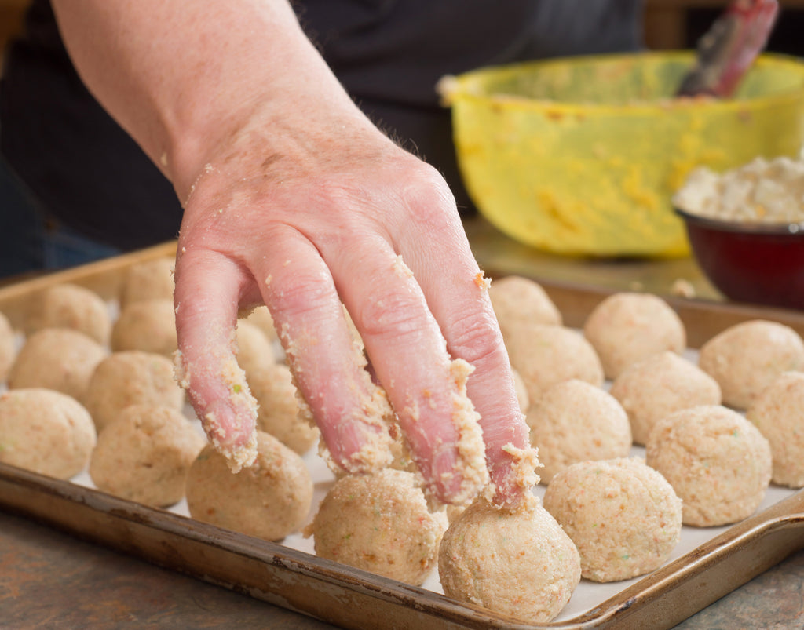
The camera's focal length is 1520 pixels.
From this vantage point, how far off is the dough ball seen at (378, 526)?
20.2 inches
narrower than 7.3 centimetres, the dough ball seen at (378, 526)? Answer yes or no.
yes
